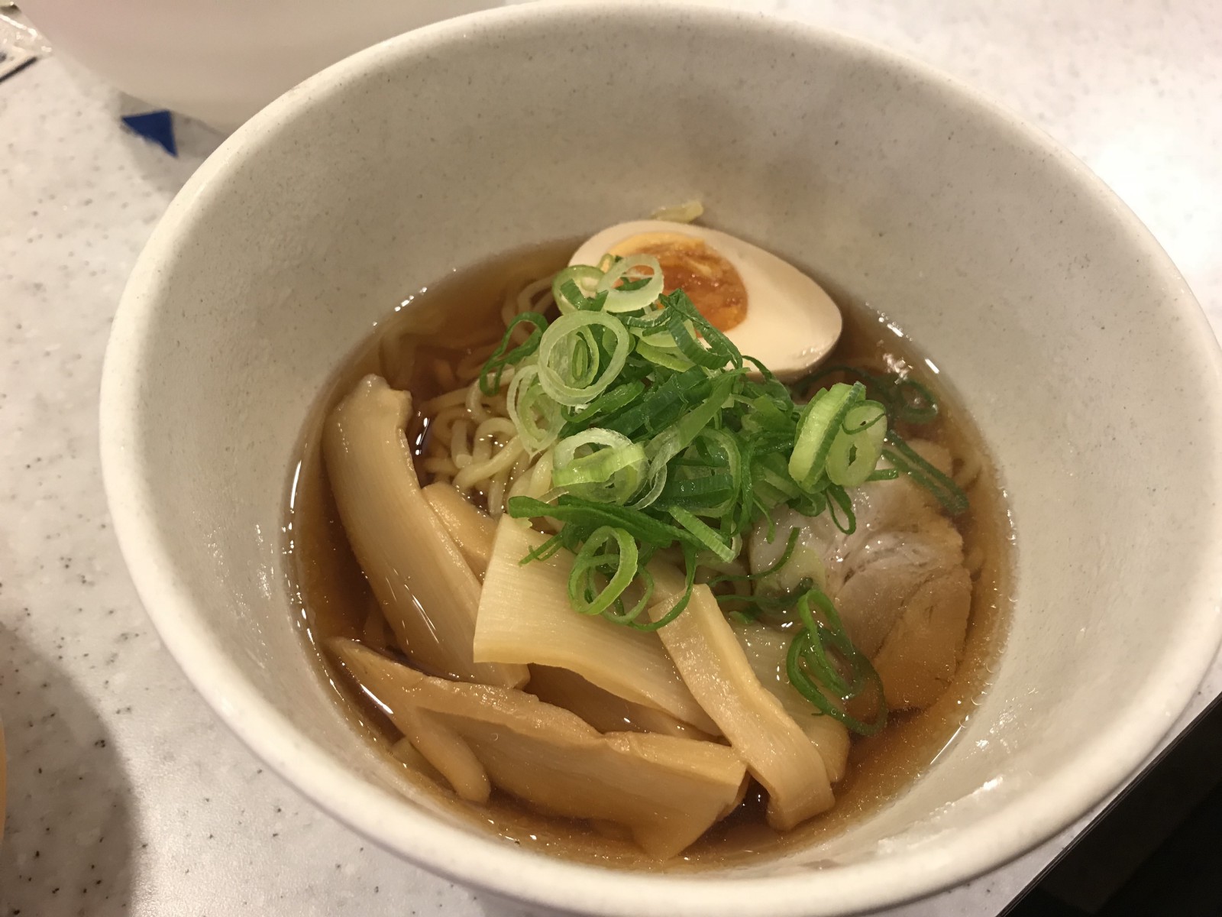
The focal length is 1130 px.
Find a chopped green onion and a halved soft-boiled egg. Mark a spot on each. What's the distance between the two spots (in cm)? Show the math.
Chopped green onion: at (822, 429), depth ≈ 19.0 cm
Halved soft-boiled egg: at (732, 289), depth ≈ 23.4 cm
Gap across the image ≈ 3.2 cm
Depth gap = 23.4 − 19.0 = 4.4 cm
Total distance = √(gap across the image² + depth gap²) = √(3.2² + 4.4²) = 5.4 cm
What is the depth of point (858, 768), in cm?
19.3
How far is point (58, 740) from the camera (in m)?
0.187
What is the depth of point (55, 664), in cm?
19.4
